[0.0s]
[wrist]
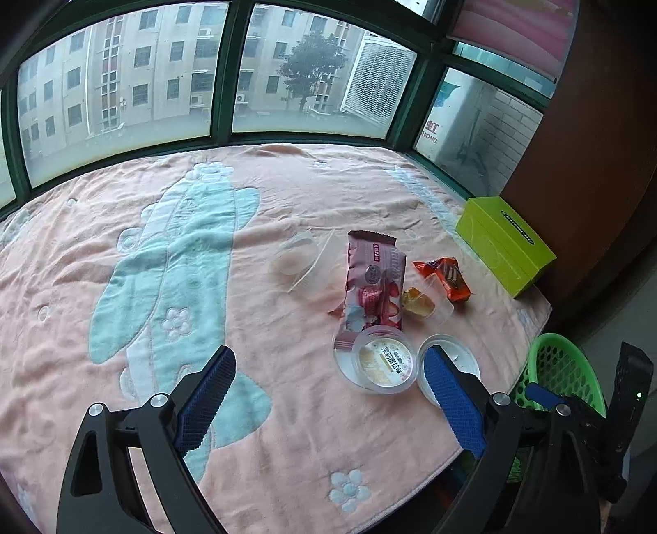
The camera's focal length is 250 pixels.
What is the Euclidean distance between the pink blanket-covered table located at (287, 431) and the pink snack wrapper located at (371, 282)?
169 mm
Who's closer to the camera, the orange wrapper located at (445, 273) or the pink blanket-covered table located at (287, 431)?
The pink blanket-covered table
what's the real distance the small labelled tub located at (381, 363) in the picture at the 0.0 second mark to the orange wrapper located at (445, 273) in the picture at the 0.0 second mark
187 mm
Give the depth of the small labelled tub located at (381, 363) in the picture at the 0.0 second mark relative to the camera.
232 mm
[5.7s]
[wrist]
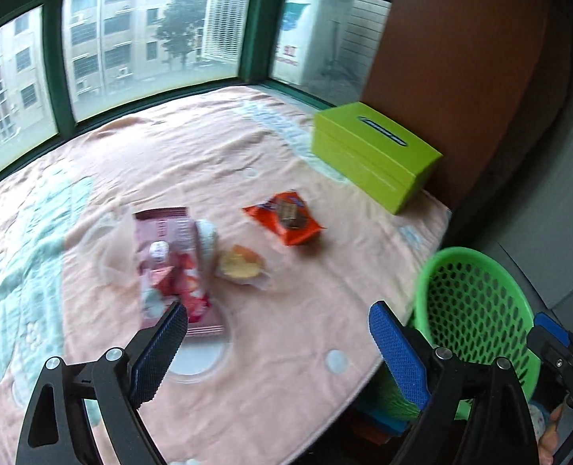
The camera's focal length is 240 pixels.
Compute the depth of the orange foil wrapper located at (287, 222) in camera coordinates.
286 mm
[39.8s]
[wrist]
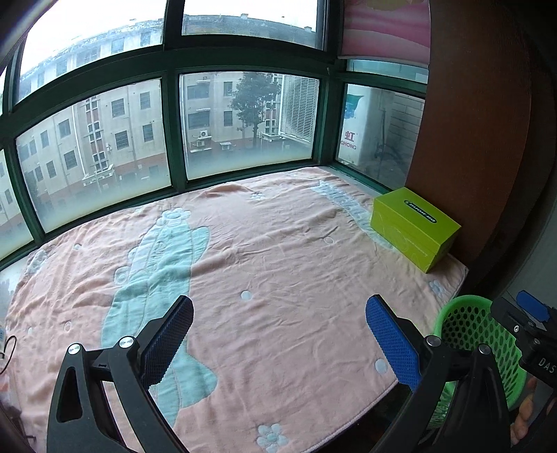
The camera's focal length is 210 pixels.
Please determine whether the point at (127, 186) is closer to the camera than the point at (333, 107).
Yes
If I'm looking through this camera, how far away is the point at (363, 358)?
264 mm
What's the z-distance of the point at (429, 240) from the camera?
370 mm
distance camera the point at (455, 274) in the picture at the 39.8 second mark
387 mm
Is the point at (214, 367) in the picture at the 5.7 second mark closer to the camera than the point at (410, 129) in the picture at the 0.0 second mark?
Yes
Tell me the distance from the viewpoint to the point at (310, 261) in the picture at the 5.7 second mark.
290 mm
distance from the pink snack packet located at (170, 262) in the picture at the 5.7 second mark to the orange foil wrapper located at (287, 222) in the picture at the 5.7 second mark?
140 mm
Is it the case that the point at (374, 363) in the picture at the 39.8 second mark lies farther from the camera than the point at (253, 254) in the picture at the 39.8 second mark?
No
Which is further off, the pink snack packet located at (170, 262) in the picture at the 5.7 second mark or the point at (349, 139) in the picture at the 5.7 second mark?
The point at (349, 139) in the picture at the 5.7 second mark
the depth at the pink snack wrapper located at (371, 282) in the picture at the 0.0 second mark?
263 mm
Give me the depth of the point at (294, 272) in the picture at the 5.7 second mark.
277 mm
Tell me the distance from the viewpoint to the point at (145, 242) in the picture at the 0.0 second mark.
288 mm
